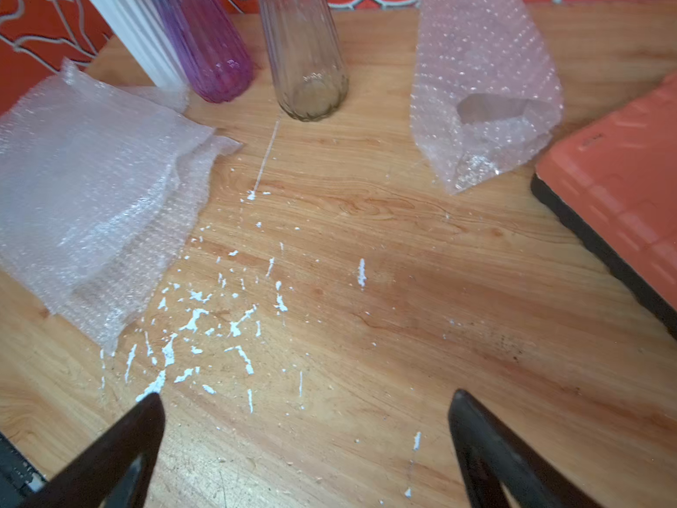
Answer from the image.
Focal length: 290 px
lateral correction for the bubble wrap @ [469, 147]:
right
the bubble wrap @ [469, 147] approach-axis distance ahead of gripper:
200 mm
